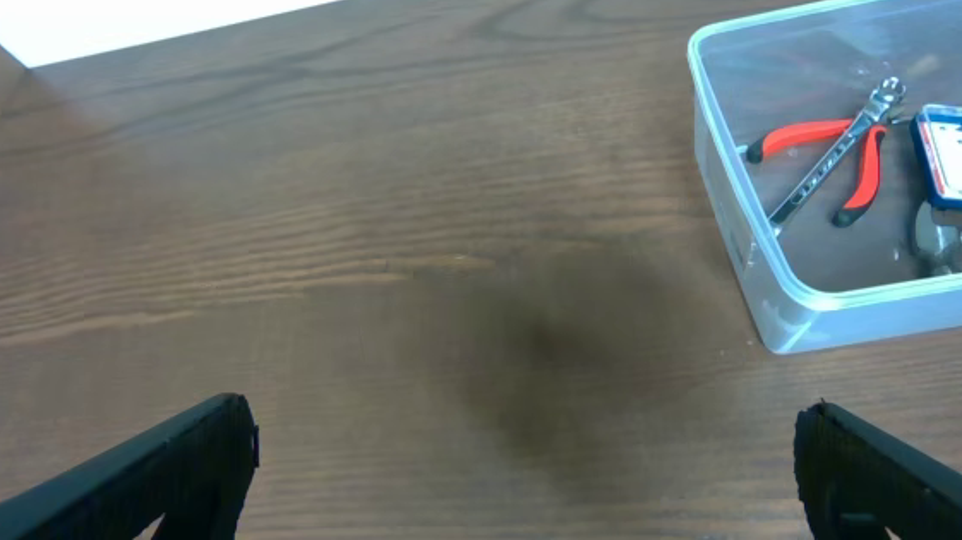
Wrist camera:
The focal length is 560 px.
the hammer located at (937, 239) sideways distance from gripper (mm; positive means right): 242
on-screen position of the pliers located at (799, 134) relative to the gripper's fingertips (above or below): above
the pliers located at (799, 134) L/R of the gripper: right
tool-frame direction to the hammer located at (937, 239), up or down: down
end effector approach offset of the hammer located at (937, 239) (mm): 220
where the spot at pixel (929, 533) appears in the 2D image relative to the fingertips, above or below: below
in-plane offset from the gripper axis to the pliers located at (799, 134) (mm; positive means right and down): 187, 35
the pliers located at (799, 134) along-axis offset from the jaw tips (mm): 302
